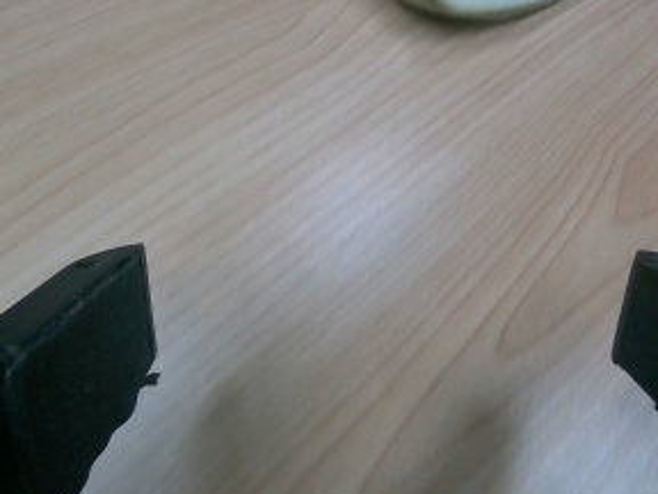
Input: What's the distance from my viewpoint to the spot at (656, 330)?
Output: approx. 8.1 centimeters
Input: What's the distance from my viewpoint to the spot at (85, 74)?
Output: approx. 16.8 centimeters
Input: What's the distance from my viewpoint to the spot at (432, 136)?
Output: approx. 15.8 centimeters
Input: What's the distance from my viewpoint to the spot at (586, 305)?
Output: approx. 12.9 centimeters
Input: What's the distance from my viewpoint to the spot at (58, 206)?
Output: approx. 14.1 centimeters
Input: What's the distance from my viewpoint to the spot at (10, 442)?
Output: approx. 5.8 centimeters
